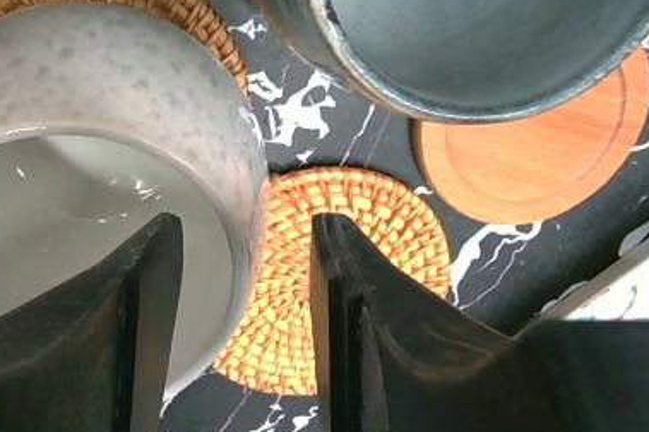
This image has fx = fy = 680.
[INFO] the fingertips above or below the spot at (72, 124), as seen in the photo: below
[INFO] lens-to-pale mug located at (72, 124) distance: 127 mm
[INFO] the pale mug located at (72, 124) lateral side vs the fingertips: left
